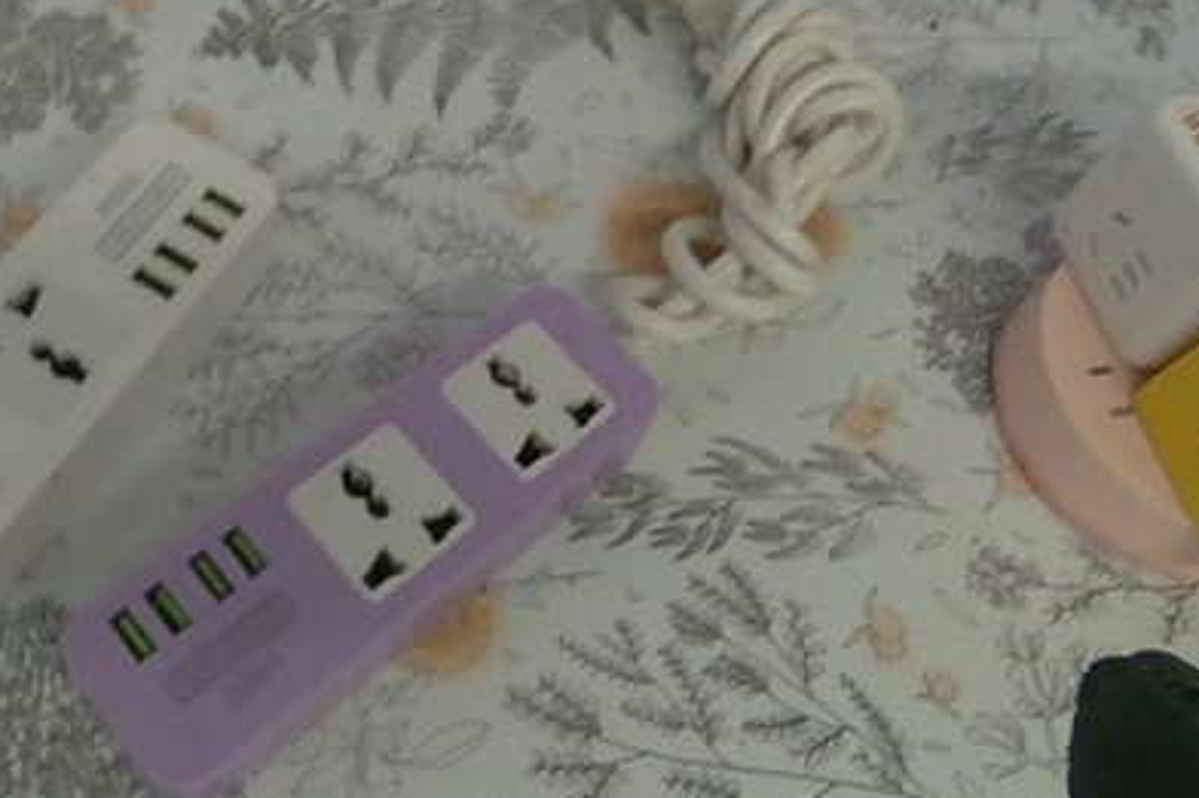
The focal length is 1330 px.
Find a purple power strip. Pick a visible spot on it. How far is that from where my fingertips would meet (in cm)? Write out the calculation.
Where the fingertips would meet: pixel (443, 732), depth ≈ 9.5 cm
Purple power strip: pixel (255, 622), depth ≈ 30.0 cm
Forward = object depth - fingertip depth = 30.0 - 9.5 = 20.5 cm
Right of the fingertips ≈ -3.9 cm
Down from the fingertips ≈ 4.9 cm
Distance = √(forward² + right² + down²) = √(20.5² + (-3.9)² + 4.9²) = 21.4 cm
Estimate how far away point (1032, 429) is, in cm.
37.4
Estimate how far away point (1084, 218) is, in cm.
37.6
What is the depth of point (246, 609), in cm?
30.1
